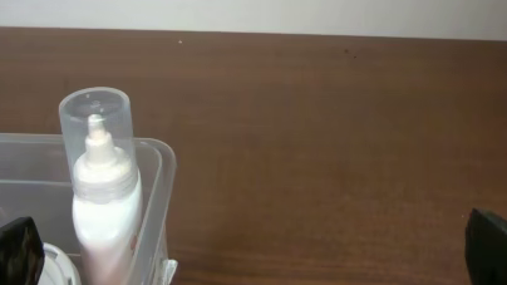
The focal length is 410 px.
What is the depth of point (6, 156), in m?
0.239
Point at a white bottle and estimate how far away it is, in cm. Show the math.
Position in the image: (108, 205)
Opposite edges: (73, 215), (141, 215)
Size in the image = 141 - 73 = 68 px
True size: about 3.0 cm
Depth = focal length * true size / size in the image = 410 * 3.0 / 68 = 18.1 cm
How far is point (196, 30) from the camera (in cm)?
63.3
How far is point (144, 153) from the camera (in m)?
0.225
